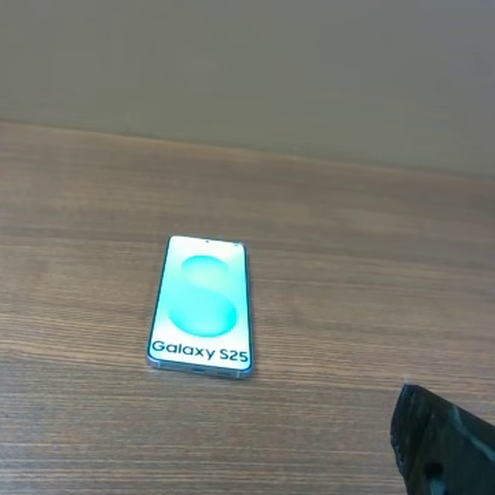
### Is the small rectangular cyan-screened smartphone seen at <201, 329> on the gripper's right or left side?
Right.

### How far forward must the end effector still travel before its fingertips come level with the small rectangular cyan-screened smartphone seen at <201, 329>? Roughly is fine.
~18 centimetres.

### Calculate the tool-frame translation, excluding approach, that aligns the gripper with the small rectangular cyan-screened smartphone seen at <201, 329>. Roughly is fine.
Right 1 centimetre and down 11 centimetres.

